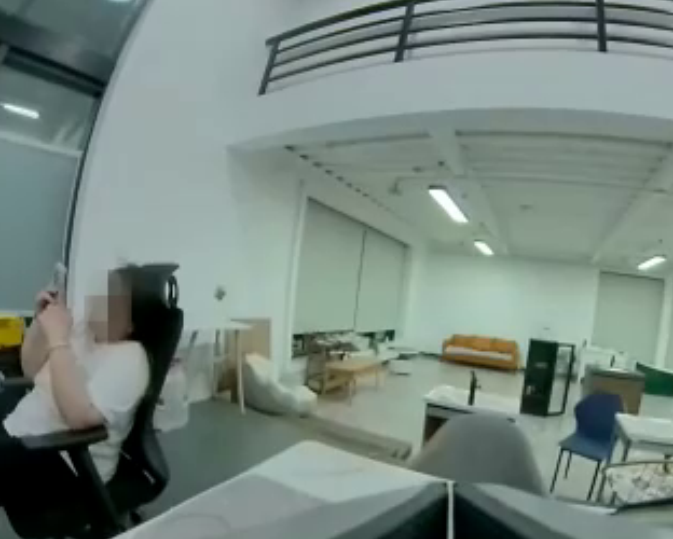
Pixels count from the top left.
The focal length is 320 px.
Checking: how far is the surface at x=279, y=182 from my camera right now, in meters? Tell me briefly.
From where the picture was taken, the surface at x=279, y=182 is about 3.718 meters away.
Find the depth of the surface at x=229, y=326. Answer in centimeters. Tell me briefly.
The depth of the surface at x=229, y=326 is 252.9 centimeters.
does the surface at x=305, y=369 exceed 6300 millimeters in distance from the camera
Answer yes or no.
No.
